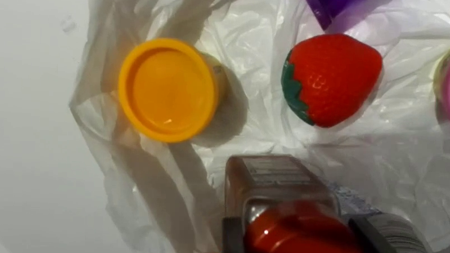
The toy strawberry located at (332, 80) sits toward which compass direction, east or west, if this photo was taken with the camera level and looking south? West.
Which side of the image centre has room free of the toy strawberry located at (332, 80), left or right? Left.
